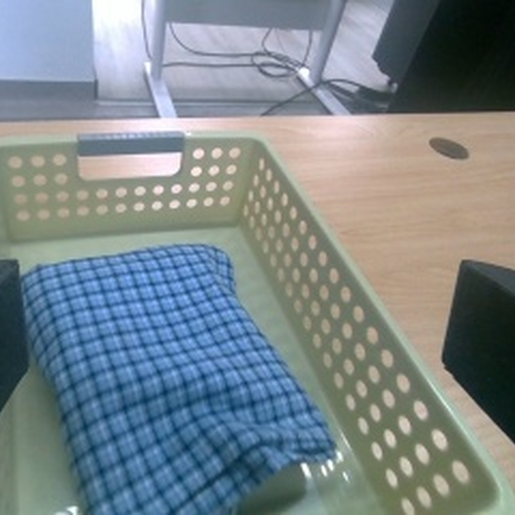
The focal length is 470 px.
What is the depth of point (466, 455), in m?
0.20
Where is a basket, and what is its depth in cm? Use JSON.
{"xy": [52, 213], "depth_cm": 35.9}
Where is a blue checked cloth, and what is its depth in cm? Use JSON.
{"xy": [192, 417], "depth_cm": 24.2}
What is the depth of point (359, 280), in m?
0.27
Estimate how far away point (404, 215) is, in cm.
46.4
